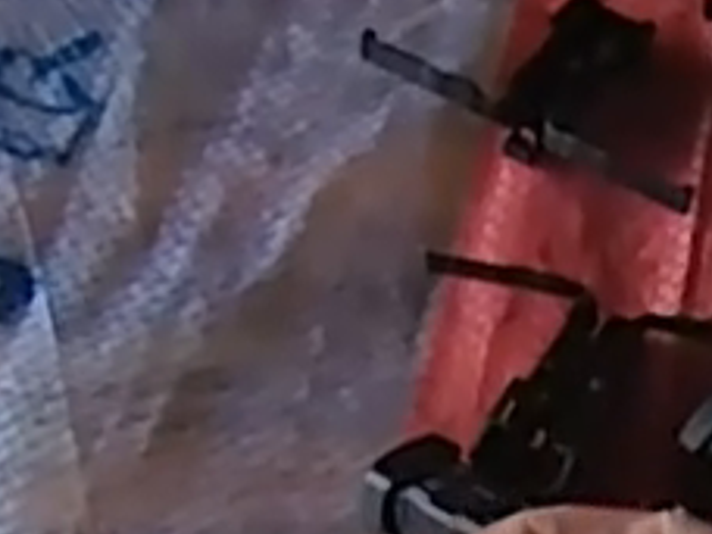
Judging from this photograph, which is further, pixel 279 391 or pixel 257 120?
pixel 257 120

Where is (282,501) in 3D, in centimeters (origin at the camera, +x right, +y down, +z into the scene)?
(-1.4, 4.6, 36.3)

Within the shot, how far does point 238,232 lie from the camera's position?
1.318 ft

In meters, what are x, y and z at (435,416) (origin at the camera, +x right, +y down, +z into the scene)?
(0.016, 0.031, 0.371)

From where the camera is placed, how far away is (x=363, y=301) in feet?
1.28

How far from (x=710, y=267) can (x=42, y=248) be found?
145 millimetres

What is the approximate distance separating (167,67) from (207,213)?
0.05 m

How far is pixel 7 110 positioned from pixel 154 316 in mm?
74

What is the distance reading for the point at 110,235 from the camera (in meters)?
0.41

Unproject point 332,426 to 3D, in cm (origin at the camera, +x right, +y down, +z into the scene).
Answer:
(-0.5, 3.3, 37.3)

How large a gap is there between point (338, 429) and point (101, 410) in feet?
0.16

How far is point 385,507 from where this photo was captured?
34.3 centimetres

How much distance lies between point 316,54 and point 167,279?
7.4cm

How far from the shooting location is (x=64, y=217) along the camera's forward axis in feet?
1.35

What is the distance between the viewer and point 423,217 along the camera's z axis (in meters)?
0.40

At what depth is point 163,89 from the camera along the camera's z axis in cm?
43.2

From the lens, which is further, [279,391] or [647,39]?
[647,39]

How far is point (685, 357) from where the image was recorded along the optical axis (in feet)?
1.21

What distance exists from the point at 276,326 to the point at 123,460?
0.04 meters

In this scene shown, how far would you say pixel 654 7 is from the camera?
17.15 inches
